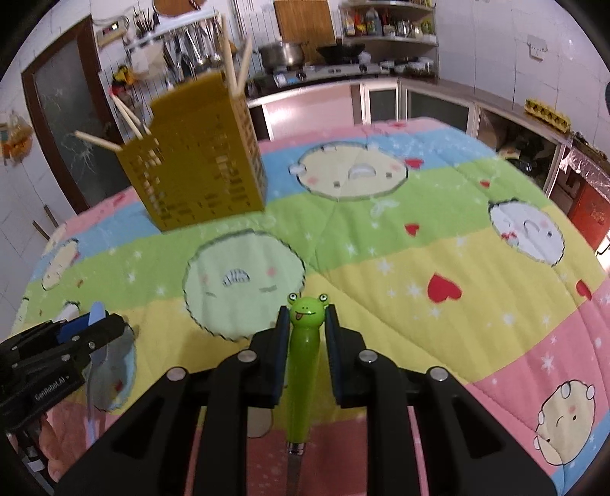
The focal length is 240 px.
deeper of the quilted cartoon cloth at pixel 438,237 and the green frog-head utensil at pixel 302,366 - The quilted cartoon cloth
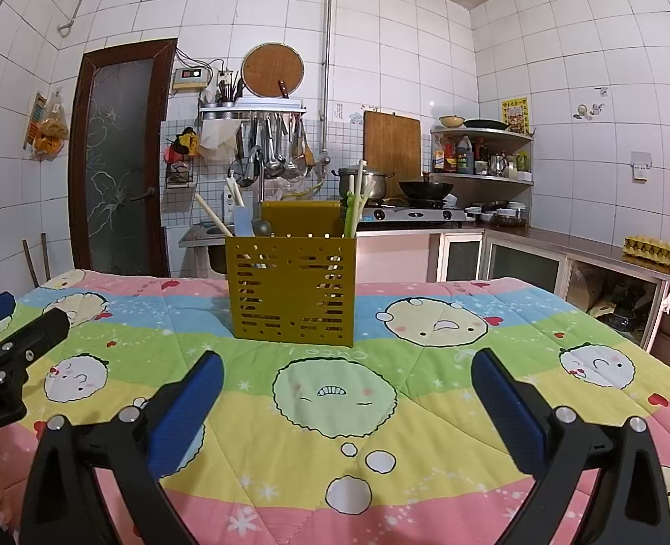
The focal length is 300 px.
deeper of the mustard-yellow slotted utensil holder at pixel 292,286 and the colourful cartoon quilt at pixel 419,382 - The mustard-yellow slotted utensil holder
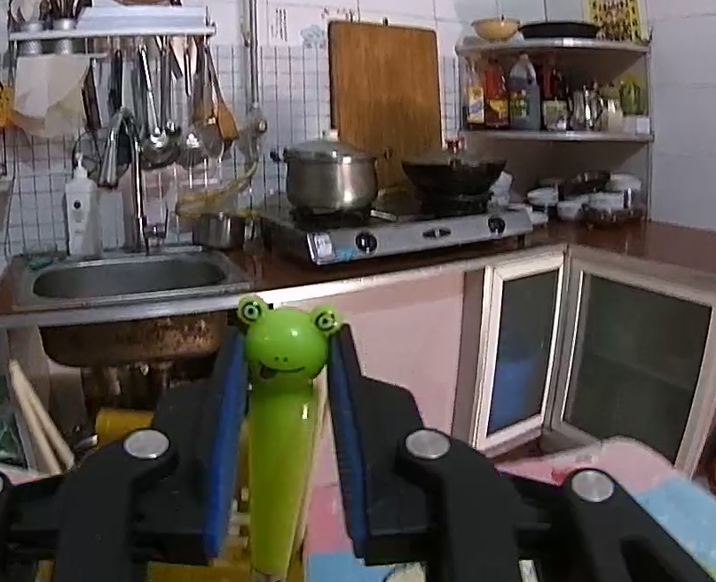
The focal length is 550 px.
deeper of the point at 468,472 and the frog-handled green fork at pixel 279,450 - The frog-handled green fork at pixel 279,450
